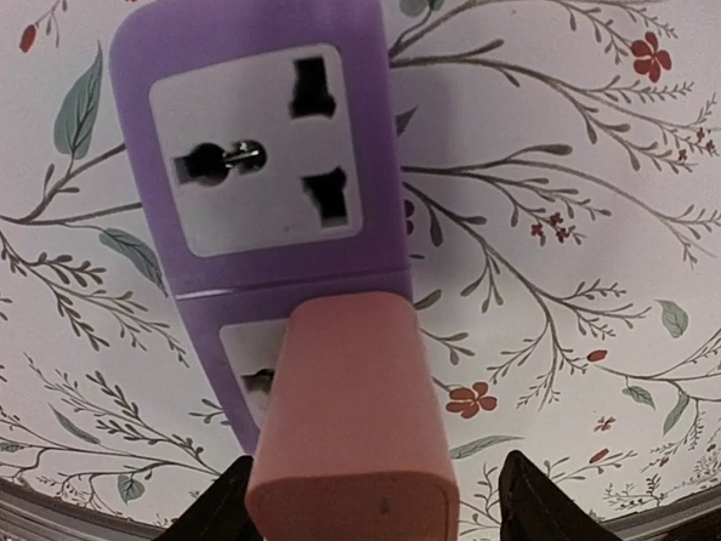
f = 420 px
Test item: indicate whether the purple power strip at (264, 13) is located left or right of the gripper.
Left.
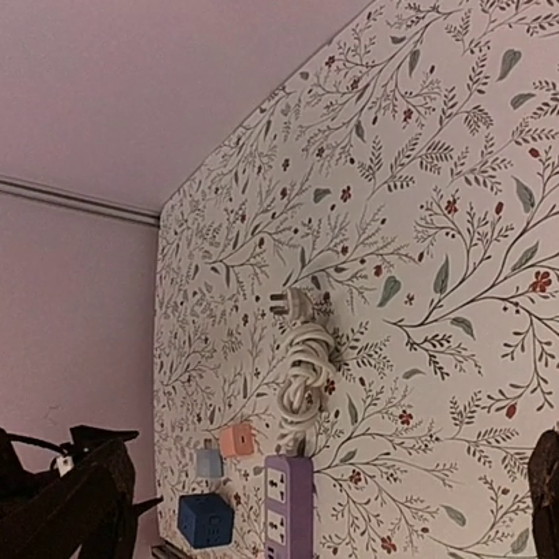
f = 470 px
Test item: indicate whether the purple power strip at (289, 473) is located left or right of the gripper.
Left.
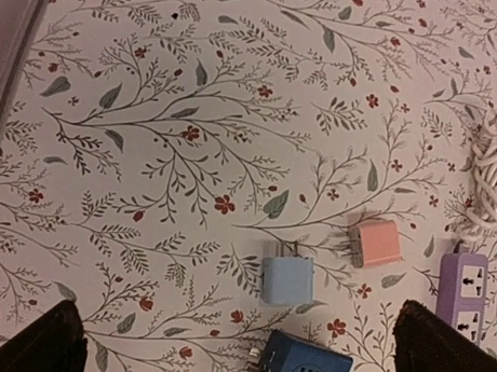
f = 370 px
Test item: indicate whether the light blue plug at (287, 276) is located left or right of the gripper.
Right.
